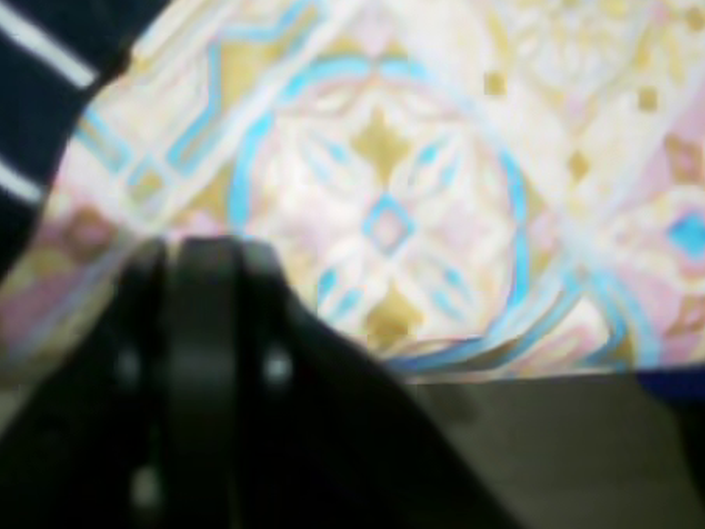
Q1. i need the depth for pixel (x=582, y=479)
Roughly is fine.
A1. About 1207 millimeters.

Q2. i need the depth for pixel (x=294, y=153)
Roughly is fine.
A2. About 219 millimeters.

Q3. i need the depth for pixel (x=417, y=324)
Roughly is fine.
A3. About 230 millimeters.

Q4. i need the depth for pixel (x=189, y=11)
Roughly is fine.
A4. About 210 millimeters.

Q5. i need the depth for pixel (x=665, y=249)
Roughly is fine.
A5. About 273 millimeters.

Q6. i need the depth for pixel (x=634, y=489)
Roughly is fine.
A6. About 1247 millimeters.

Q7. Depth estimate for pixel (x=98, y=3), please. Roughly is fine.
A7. About 196 millimeters.

